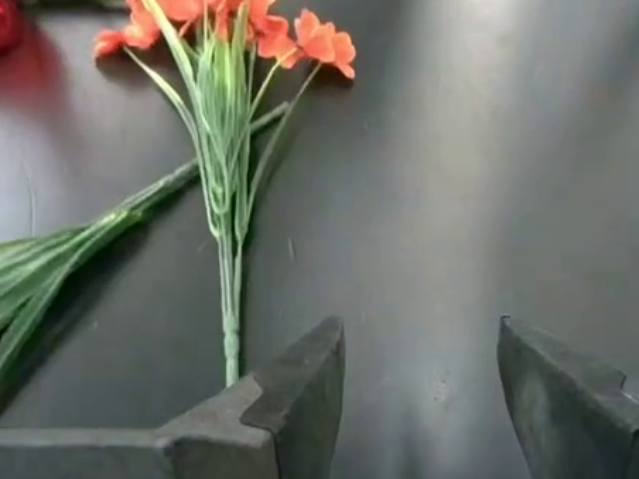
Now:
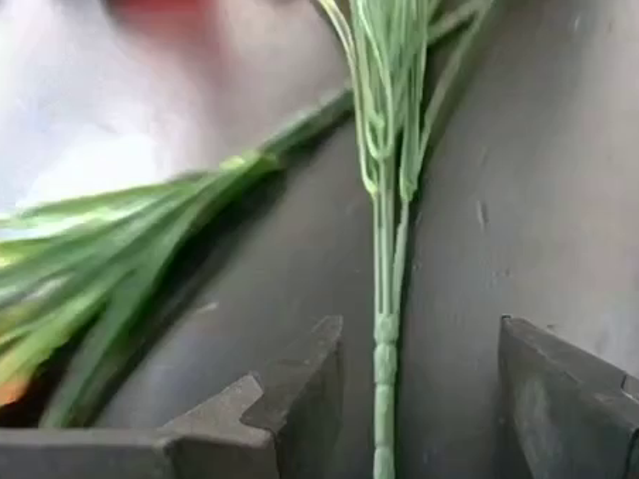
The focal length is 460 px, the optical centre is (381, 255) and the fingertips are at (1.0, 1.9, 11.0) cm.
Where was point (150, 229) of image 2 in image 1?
[40, 269]
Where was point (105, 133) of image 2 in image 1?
out of view
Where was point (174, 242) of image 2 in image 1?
[59, 279]
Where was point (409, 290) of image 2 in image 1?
[246, 298]
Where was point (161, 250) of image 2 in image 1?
[50, 286]
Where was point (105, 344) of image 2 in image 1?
[0, 364]
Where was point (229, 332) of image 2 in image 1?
[112, 343]
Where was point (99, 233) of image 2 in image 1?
out of view
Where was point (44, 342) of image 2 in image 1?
out of view
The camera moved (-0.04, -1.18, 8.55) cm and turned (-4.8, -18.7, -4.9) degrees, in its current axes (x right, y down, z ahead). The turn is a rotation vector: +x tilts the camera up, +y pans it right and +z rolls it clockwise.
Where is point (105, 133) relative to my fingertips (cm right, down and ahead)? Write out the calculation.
Match in image 1: out of view, so can't triangulate
Depth ≈ 20.7 cm
Right of the camera ≈ -12.6 cm
Down from the camera ≈ -5.6 cm
Offset = (right, down, depth) - fingertips = (-12.6, -5.6, 20.7) - (1.0, 1.9, 11.0) = (-13.6, -7.5, 9.7) cm
Between the fingers? no
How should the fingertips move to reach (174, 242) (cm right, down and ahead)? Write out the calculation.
Match in image 1: (59, 279)
Lens distortion: small
Corrected for the turn = (59, 279) rotated by (4.8, 18.7, 4.9) degrees = (247, 222)
Parallax in x = 247 - 174 = 73 px
Pixels from centre = 247 - 381 = -134 px
Depth = (focal length × move right - pixels from centre × move ahead) / parallax = (460 × (-0.04) - (-134) × 8.55) / 73 = (-18.4 - (-1145.7)) / 73 = 1127.3 / 73 = 15.4 cm
Right of the camera = (x - centre x) × depth / focal length = (174 - 381) × 15.4 / 460 = -6.9 cm
Down from the camera = (y - centre y) × depth / focal length = (242 - 255) × 15.4 / 460 = -0.4 cm
Offset = (right, down, depth) - fingertips = (-6.9, -0.4, 15.4) - (1.0, 1.9, 11.0) = (-7.9, -2.3, 4.4) cm
Between the fingers? no
